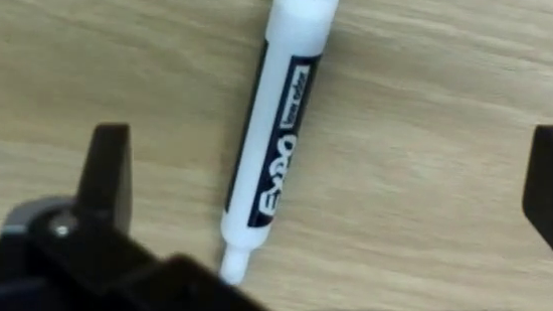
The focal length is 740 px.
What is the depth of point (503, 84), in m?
0.228
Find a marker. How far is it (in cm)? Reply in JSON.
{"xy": [305, 3], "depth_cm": 20.6}
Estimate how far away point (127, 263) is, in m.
0.103
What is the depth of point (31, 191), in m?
0.261
